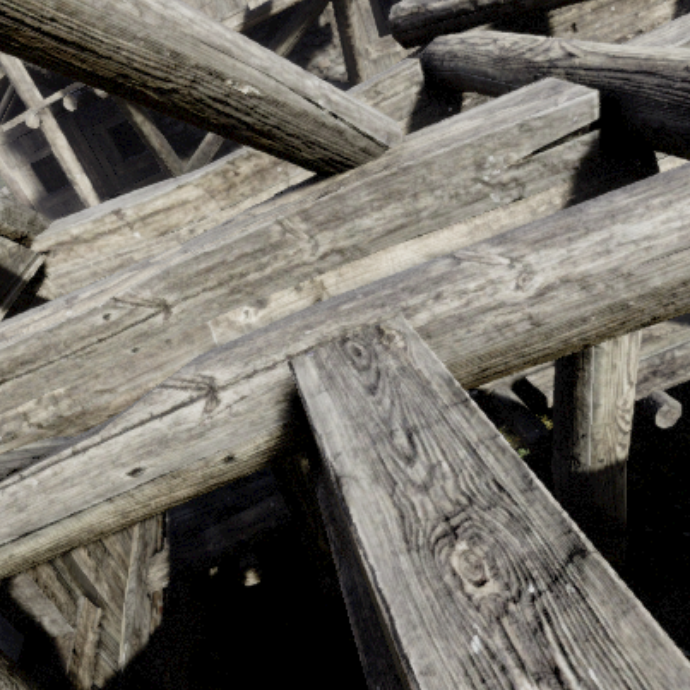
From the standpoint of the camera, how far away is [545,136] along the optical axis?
10.1ft

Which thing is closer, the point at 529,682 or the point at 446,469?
the point at 529,682

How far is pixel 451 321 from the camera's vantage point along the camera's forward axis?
1.72 metres

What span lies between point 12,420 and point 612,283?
3238 mm

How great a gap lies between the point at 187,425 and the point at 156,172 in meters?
15.5

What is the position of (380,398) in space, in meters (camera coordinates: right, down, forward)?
(0.09, 0.14, 1.46)

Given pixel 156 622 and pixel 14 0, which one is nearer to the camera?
pixel 14 0

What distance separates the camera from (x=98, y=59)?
2.16 metres

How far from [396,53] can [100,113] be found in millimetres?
7854

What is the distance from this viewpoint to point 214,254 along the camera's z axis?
2999mm

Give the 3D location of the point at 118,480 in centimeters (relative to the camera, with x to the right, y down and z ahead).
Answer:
(-74, 44, 169)

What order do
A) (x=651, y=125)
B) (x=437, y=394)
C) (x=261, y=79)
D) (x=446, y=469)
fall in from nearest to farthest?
1. (x=446, y=469)
2. (x=437, y=394)
3. (x=261, y=79)
4. (x=651, y=125)

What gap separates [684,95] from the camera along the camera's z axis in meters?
2.63

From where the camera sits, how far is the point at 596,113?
10.0 ft

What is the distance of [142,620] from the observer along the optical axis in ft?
16.2

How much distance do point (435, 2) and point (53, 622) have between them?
6261 mm

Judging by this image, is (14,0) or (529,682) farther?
(14,0)

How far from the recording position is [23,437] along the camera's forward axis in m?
3.19

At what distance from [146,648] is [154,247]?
12.7ft

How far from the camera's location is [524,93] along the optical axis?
332 centimetres

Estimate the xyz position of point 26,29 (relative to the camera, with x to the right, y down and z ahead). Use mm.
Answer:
(-1180, -1154, 1974)

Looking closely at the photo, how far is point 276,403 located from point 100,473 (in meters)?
0.61

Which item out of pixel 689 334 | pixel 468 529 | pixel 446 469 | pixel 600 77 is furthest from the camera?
pixel 689 334
